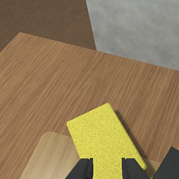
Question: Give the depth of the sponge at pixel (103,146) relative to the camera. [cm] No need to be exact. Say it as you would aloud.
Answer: twenty-six centimetres

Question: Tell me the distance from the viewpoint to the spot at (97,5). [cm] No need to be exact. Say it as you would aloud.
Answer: sixty-nine centimetres

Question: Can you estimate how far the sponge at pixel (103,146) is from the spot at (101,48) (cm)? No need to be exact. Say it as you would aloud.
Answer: sixty-five centimetres

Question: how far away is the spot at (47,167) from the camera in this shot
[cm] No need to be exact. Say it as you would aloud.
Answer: twenty-nine centimetres

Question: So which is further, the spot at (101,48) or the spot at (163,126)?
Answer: the spot at (101,48)

